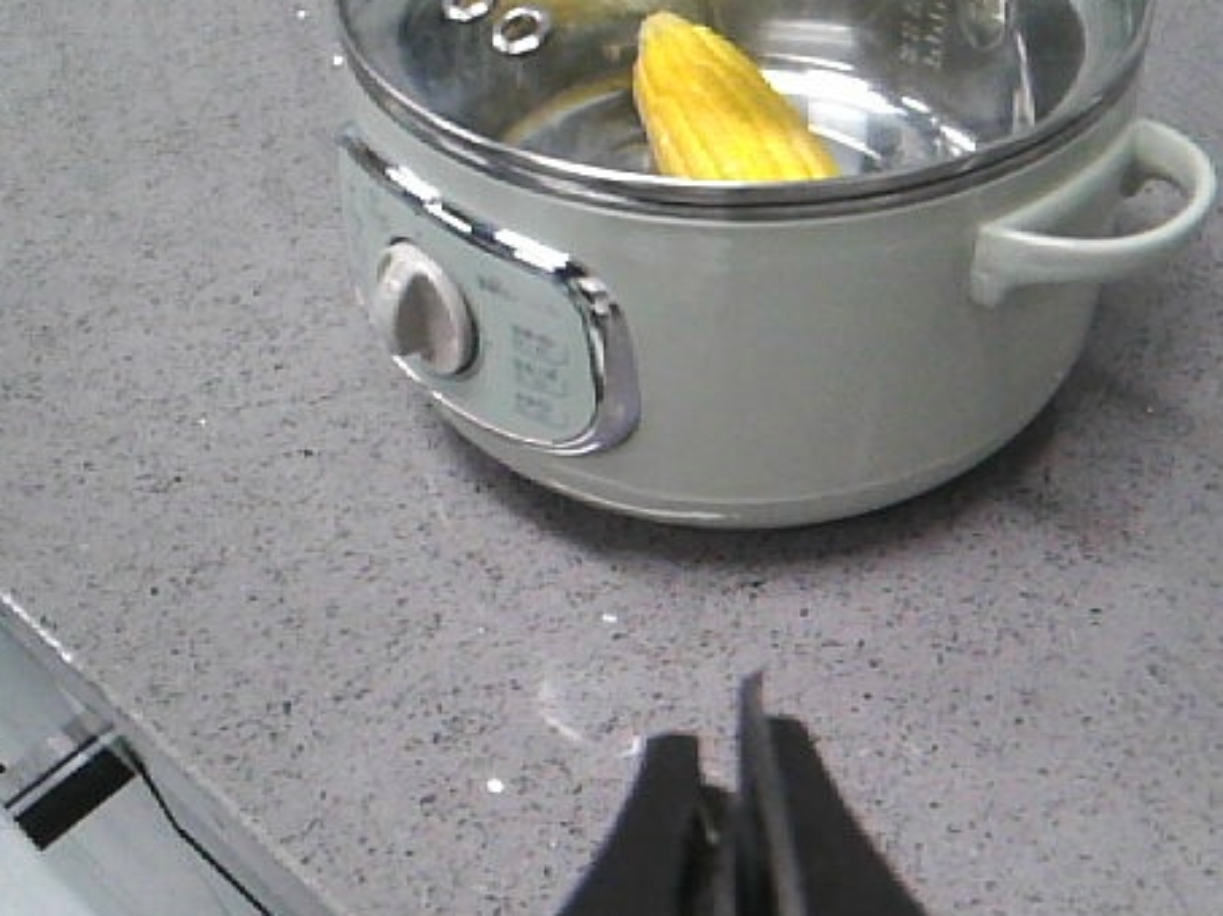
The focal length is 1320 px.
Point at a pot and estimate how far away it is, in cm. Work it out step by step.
Position in the image: (693, 351)
Endpoints: (343, 188), (1213, 188)
Span in pixels = 1213 - 343 = 870 px
Real span ~ 24.0 cm
Depth = focal length * real span / span in pixels = 1320 * 24.0 / 870 = 36.4 cm
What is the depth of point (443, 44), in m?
0.419
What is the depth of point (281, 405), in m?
0.467
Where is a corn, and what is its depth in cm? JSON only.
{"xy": [717, 122], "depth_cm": 42.4}
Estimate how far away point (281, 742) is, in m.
0.374
